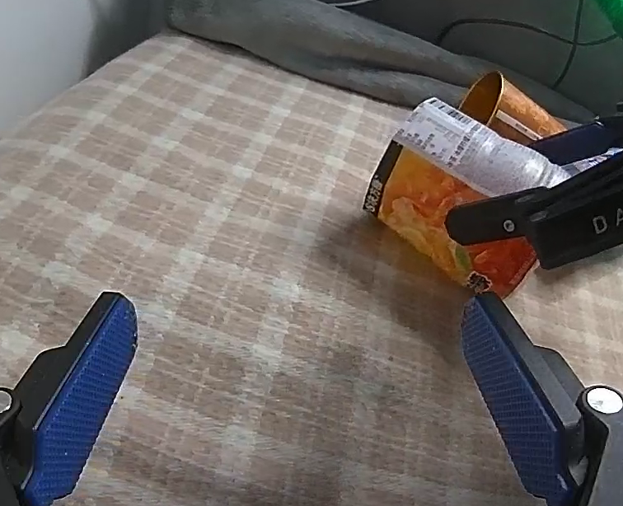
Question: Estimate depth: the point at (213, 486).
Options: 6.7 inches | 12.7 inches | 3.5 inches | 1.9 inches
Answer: 6.7 inches

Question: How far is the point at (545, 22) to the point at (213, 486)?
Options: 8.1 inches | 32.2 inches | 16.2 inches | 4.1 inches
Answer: 16.2 inches

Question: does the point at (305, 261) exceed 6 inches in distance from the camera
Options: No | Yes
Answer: Yes

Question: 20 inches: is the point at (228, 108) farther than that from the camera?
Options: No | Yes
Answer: No

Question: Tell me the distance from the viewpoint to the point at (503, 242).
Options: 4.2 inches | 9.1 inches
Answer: 9.1 inches

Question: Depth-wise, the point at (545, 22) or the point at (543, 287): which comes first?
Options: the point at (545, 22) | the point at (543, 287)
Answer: the point at (543, 287)

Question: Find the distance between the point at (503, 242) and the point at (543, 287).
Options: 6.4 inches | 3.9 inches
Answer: 3.9 inches

